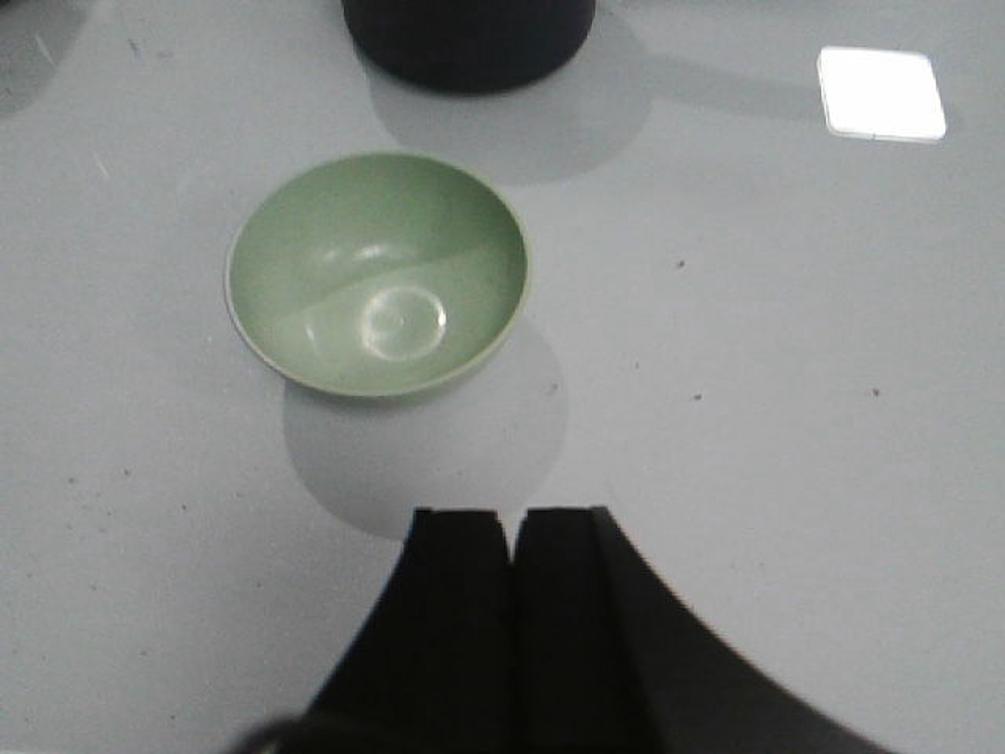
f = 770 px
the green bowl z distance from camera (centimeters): 41.3
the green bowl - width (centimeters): 13.5
